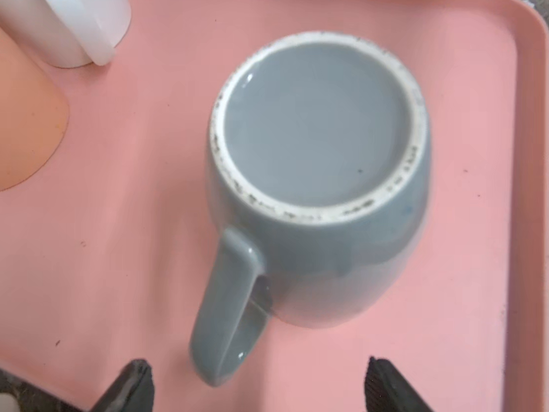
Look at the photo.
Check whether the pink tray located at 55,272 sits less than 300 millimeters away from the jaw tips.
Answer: yes
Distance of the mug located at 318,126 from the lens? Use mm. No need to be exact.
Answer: 83 millimeters
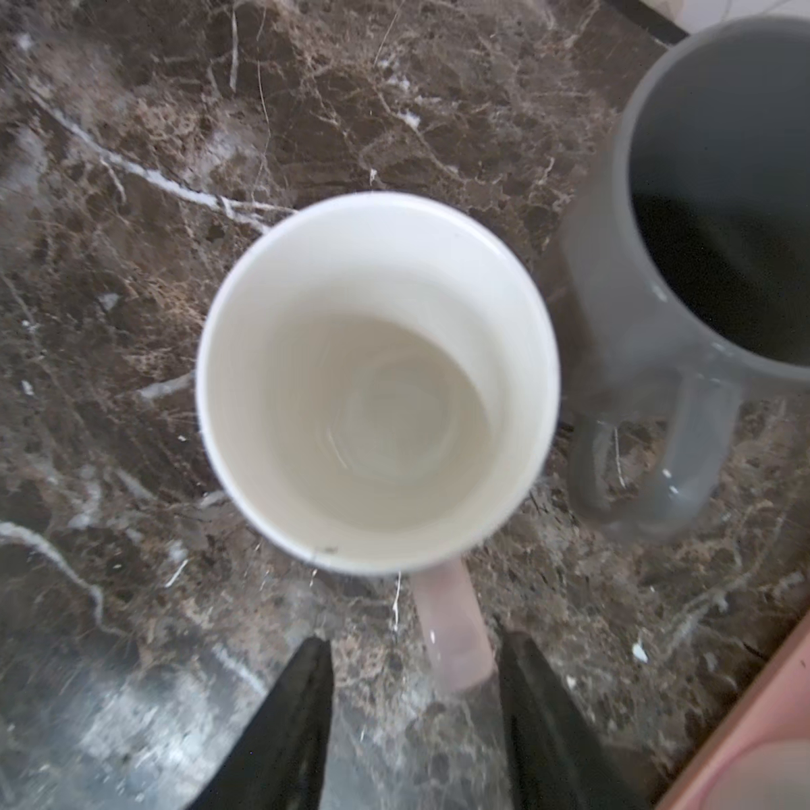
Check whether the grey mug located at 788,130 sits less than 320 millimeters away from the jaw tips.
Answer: yes
